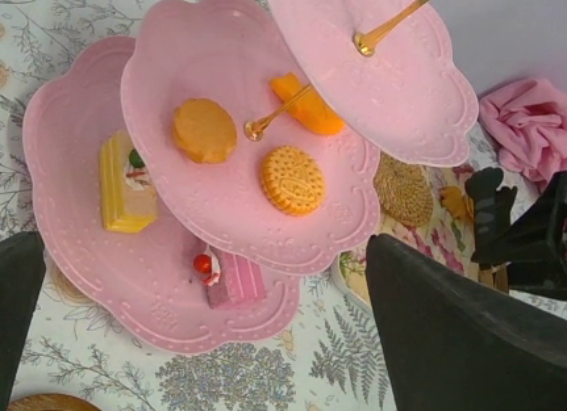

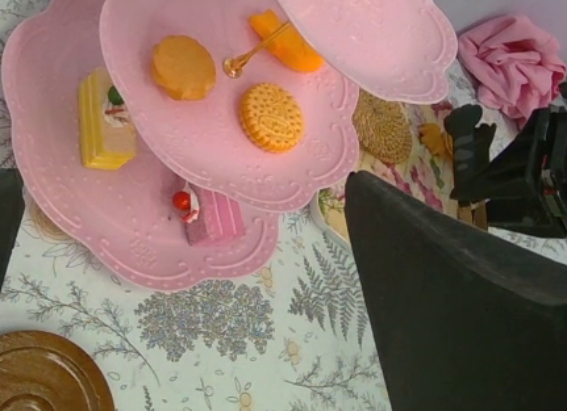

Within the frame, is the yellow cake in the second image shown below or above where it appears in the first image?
above
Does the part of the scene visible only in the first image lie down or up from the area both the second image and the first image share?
up
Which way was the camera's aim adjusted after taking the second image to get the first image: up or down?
up
